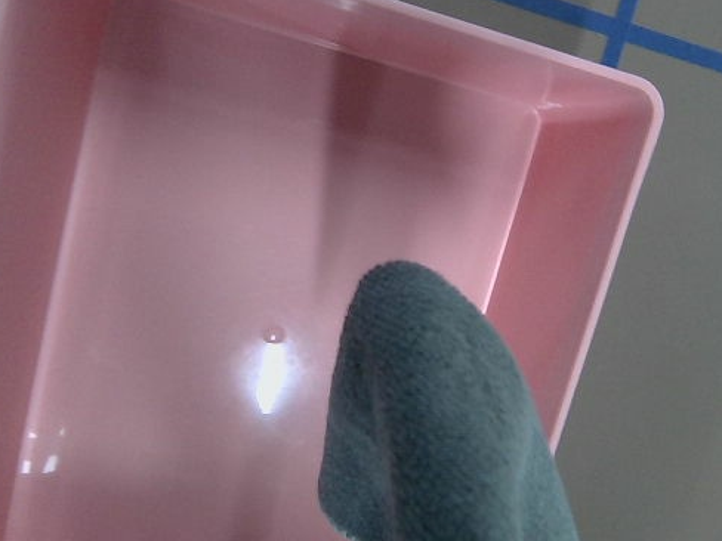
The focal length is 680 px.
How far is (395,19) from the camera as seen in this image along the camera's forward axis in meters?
0.27

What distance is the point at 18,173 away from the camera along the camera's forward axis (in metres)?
0.28

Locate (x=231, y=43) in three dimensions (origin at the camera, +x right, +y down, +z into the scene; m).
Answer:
(-0.064, -0.113, 0.342)

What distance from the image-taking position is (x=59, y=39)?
0.28m

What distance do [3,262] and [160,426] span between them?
5.21 inches

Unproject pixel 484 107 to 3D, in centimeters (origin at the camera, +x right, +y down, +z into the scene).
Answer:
(6.7, -8.8, 36.3)

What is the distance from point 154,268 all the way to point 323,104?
0.399ft

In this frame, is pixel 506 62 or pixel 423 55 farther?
pixel 423 55

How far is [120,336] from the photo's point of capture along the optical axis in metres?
0.37

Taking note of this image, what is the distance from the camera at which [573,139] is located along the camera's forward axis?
0.34 meters

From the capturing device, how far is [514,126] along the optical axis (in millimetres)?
368

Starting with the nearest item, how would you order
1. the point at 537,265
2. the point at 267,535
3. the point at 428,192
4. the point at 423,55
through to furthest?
the point at 423,55
the point at 537,265
the point at 428,192
the point at 267,535

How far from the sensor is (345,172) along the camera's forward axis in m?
0.36

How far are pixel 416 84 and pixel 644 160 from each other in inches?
5.12

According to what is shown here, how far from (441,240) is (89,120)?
18.9cm

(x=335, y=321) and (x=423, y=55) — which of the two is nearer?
(x=423, y=55)

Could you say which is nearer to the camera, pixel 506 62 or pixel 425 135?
pixel 506 62

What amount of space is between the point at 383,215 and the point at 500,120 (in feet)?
0.27

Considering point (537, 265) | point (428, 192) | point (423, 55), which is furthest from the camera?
point (428, 192)

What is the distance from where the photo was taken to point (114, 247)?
35.6 cm

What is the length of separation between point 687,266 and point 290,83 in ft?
0.84

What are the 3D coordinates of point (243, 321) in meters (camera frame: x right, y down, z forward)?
(-0.063, 0.027, 0.373)

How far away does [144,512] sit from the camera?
1.276ft
